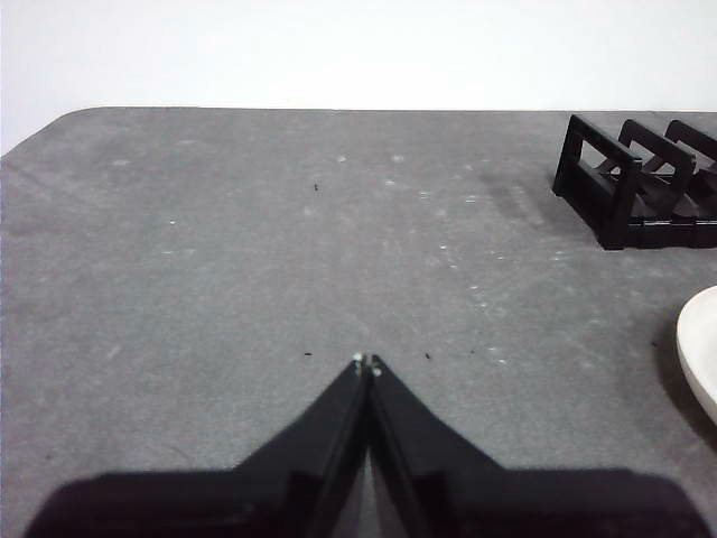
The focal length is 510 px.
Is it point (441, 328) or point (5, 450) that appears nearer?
point (5, 450)

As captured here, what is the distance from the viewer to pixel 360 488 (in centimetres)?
11.3

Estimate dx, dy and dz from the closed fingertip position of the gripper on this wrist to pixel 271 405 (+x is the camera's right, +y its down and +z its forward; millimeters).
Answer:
(-51, 46, 139)

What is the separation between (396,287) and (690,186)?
0.294 meters

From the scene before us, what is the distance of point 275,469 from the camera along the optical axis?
0.255 ft

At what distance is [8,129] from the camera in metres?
0.714

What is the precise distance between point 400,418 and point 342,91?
2.287 ft

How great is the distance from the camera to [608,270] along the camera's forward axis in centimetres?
39.5

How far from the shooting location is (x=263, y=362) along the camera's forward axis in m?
0.298

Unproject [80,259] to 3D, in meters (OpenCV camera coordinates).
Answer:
(-0.215, -0.008, 0.384)

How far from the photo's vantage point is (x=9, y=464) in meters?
0.238

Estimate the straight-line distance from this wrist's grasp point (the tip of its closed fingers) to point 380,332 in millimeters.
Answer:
192

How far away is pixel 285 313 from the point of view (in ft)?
1.107

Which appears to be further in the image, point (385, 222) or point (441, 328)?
point (385, 222)

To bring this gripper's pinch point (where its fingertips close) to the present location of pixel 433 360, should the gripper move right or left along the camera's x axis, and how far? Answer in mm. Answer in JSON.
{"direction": "right", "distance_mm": 40}

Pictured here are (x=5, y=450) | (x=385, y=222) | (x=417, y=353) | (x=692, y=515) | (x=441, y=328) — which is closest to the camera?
(x=692, y=515)

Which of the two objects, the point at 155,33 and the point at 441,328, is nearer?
the point at 441,328

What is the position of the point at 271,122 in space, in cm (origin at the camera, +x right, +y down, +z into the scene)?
(-12.7, -19.6, 68.0)

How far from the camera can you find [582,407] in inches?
10.92

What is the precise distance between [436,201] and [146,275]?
26.7 cm

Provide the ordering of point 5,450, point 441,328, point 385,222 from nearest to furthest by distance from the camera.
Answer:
point 5,450 < point 441,328 < point 385,222

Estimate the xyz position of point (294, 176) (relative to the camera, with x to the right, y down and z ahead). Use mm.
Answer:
(-76, -97, 530)

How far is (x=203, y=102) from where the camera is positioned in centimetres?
72.1

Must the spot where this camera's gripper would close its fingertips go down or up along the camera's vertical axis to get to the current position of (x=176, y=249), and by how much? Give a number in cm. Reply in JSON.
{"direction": "up", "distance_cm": 4.3}

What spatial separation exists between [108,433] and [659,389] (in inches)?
11.70

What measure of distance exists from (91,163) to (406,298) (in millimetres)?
393

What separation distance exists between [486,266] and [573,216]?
132 millimetres
